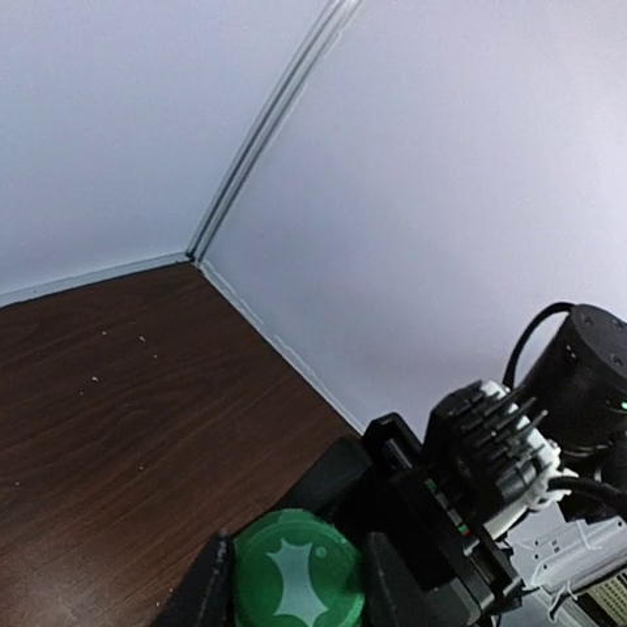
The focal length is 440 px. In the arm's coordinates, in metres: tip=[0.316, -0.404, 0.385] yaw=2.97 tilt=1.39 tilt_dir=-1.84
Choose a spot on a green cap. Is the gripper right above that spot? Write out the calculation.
Green cap: pixel (298, 567)
Going straight down, the gripper lands at: (298, 554)
Gap right in the image ≈ -0.006 m
Gap up in the image ≈ -0.008 m
Image right, in the arm's axes = (cos(yaw), sin(yaw)) = (cos(2.97), sin(2.97)) = (-0.985, 0.171)
Image up, in the arm's axes = (-sin(yaw), cos(yaw)) = (-0.171, -0.985)
Move = gap right × image right + gap up × image up = -0.006 × (-0.985, 0.171) + (-0.008) × (-0.171, -0.985) = (0.007, 0.007) m
Target = tip + move = (0.316, -0.404) + (0.007, 0.007) = (0.323, -0.397) m
Length of the move = √(0.007² + 0.007²) = 0.010 m
Lined up (within 0.02 m)? 0.010 < 0.02, so yes
